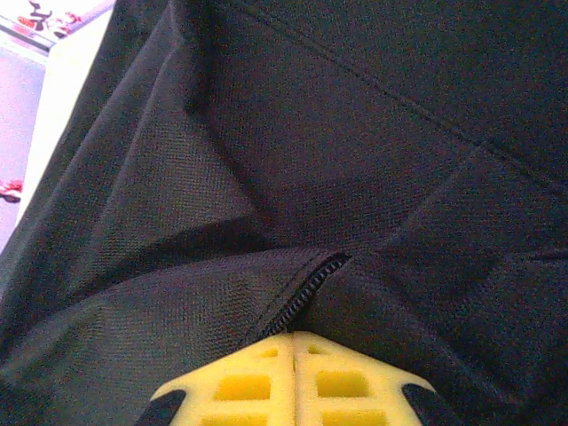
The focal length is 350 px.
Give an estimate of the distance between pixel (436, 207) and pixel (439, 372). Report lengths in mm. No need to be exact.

40 millimeters

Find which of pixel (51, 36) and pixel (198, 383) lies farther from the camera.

pixel (51, 36)

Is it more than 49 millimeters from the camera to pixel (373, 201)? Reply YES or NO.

YES

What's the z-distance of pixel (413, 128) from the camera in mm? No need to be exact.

99 millimeters

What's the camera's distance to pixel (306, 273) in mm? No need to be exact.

90 millimeters

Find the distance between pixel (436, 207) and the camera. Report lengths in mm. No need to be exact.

91 millimeters

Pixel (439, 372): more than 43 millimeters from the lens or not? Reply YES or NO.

YES

